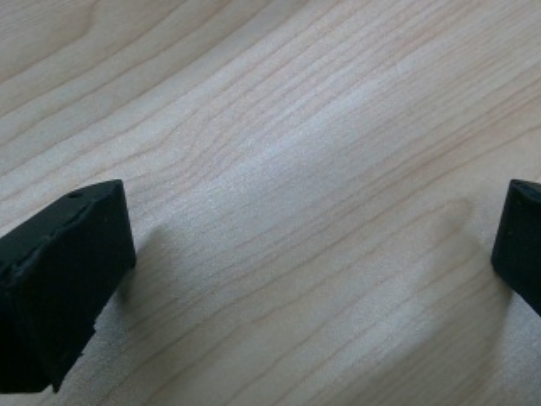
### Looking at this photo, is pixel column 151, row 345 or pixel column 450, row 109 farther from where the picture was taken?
pixel column 450, row 109

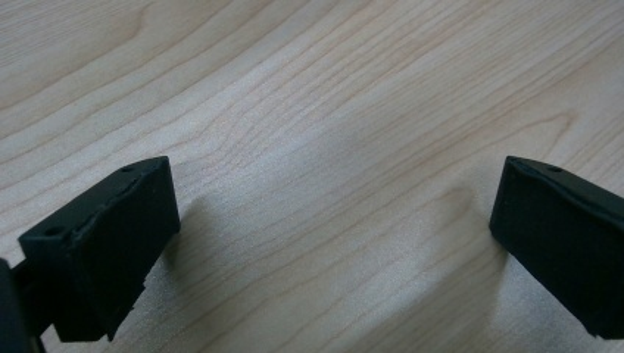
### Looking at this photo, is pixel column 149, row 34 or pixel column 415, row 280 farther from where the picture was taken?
pixel column 149, row 34

